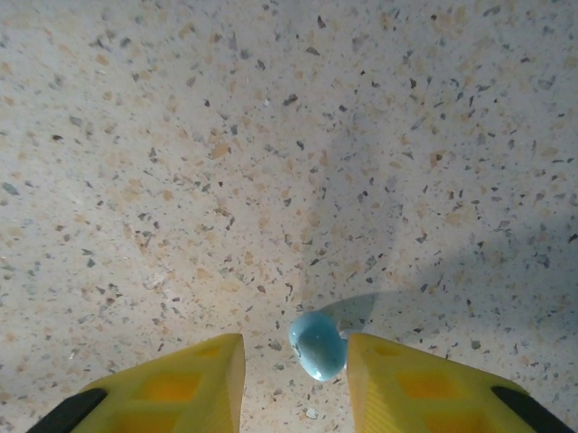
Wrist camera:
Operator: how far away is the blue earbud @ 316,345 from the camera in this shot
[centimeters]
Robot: Approximately 10.7 centimeters.
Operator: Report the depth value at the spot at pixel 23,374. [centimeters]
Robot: Depth: 11.0 centimeters.
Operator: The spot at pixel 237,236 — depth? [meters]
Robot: Depth: 0.107 meters.
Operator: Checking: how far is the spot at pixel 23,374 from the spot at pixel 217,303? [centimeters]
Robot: Close to 6.5 centimeters.
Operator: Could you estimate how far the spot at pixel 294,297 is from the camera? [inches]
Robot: That's 4.4 inches.
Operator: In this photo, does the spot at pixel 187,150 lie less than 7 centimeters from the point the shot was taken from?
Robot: nope
